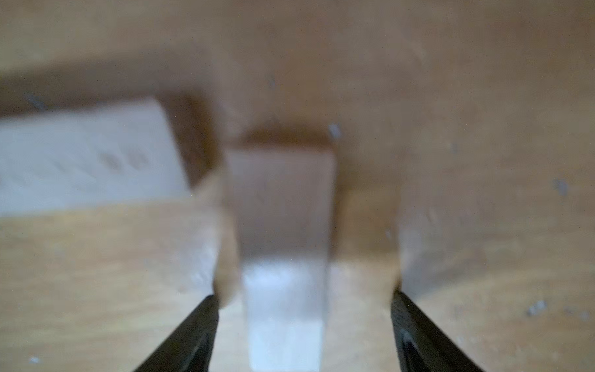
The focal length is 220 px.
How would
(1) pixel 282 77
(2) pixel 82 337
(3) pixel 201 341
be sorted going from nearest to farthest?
(1) pixel 282 77 < (3) pixel 201 341 < (2) pixel 82 337

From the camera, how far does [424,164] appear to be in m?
0.069

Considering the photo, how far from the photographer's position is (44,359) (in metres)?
0.112

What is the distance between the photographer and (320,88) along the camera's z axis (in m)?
0.061

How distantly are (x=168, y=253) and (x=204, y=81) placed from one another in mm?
61

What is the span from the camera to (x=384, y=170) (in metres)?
0.070

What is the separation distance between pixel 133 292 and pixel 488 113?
0.461 ft

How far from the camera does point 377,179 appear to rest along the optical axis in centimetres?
7.1

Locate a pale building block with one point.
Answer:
(280, 258)

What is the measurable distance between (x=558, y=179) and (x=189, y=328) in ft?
0.422

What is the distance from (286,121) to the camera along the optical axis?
64 mm

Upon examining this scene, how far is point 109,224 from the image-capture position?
0.262ft

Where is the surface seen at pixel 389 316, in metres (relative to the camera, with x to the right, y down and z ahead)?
(0.039, 0.051, 0.094)

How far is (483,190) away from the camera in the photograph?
0.072m

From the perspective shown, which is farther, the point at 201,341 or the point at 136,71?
the point at 201,341

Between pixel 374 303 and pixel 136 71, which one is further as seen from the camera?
pixel 374 303

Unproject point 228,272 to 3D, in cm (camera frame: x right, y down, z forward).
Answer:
(-2.7, 3.2, 8.7)
